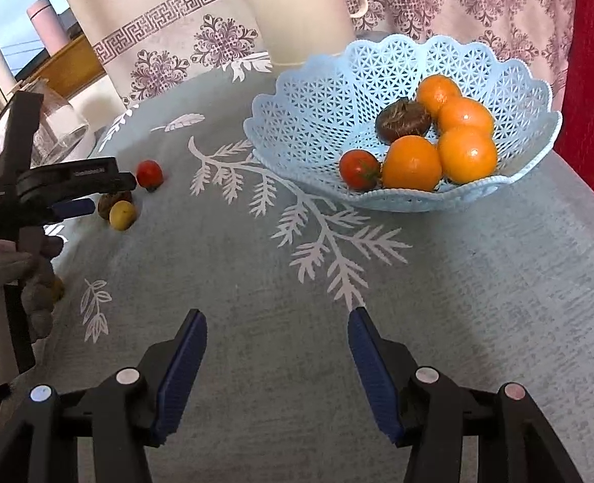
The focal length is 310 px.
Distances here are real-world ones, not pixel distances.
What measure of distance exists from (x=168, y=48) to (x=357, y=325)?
648mm

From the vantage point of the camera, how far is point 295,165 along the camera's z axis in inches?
7.97

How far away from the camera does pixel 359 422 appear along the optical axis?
0.113m

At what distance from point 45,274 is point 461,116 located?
312mm

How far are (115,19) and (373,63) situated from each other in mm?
528

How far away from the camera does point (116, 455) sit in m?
0.044

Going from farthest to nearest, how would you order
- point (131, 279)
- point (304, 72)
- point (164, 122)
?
point (164, 122) > point (304, 72) > point (131, 279)

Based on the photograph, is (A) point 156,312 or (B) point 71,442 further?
(A) point 156,312

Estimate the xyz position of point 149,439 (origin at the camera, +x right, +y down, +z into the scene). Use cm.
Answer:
(-3.3, 4.7, 5.6)

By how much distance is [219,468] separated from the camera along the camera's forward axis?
111 mm

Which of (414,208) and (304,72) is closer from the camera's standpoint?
(414,208)

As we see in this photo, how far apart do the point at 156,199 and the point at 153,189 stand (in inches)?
0.82

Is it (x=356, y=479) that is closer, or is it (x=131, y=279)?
(x=356, y=479)

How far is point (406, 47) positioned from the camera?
0.236m

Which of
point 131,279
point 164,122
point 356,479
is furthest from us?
point 164,122

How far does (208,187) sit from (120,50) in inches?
18.53

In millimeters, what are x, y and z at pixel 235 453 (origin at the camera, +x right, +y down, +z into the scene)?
(-26, 95, 115)

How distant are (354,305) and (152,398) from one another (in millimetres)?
108

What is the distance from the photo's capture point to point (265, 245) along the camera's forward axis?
0.647 feet

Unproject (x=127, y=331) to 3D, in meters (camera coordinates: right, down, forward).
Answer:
(-0.112, 0.061, 0.182)

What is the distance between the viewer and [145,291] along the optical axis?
20.1cm

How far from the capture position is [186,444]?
0.401 ft

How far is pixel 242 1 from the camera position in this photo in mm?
442
